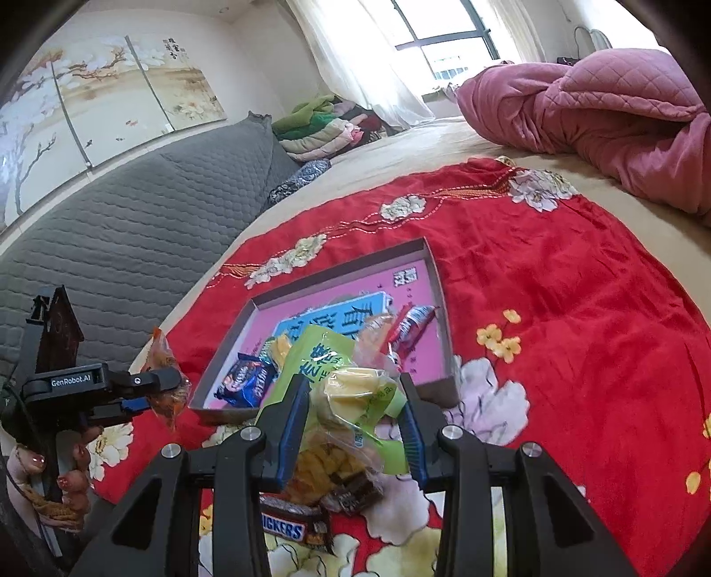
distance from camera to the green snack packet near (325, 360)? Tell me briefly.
Around 0.141 meters.
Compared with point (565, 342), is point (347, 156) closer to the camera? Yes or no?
No.
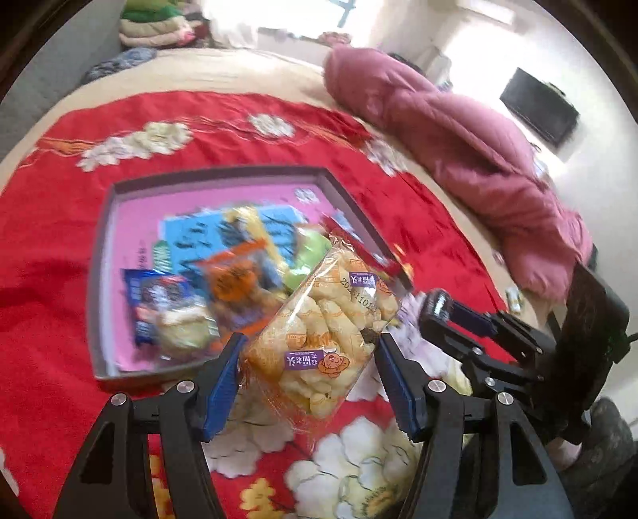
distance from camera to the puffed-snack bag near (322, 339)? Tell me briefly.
Around 0.099 meters.
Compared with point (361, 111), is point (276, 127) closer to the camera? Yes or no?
Yes.
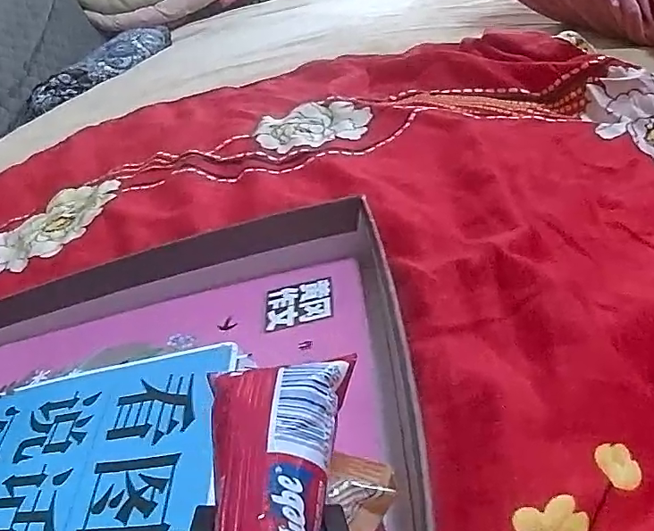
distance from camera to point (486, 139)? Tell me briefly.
Around 0.329 meters.
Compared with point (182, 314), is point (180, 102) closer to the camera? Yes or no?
No.
